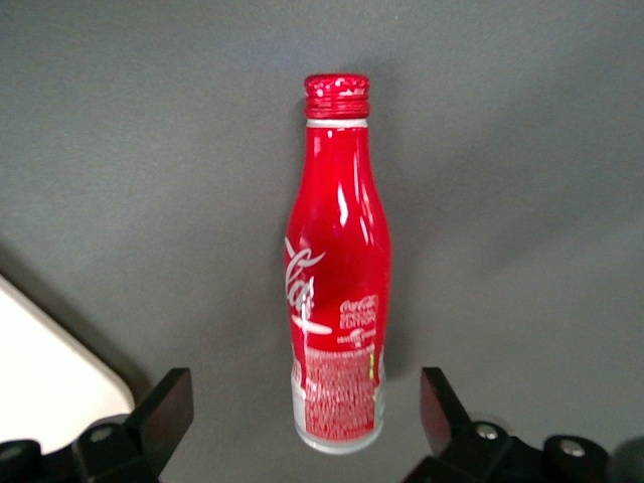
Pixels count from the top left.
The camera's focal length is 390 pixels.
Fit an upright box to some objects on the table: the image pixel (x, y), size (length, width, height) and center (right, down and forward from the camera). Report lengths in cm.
- red coca-cola bottle: [338, 258], [17.1, 4.6, 5.3], [0.7, 1.3, 18.8] cm

